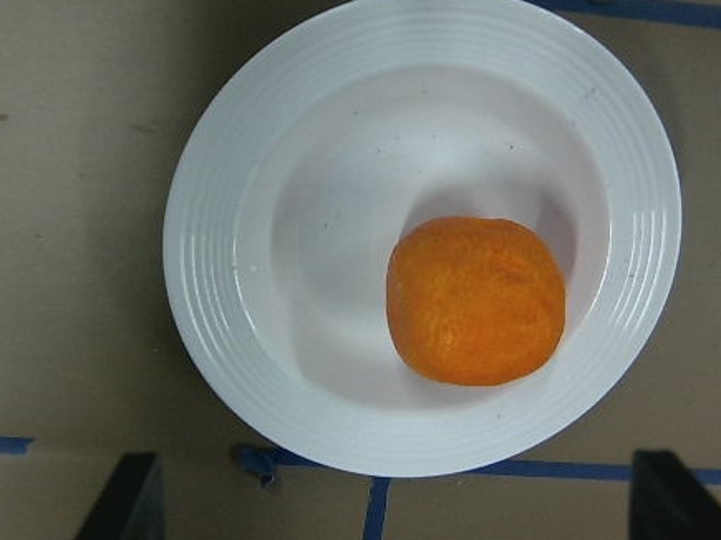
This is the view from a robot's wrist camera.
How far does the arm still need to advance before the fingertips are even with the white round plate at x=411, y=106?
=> Around 20 cm to go.
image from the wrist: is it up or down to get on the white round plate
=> Up, in the camera frame.
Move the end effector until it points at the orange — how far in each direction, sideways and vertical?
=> Shift 5 cm right and 0 cm up.
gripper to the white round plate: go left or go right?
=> Looks like right.
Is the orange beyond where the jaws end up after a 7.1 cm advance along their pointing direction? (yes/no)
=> Yes.
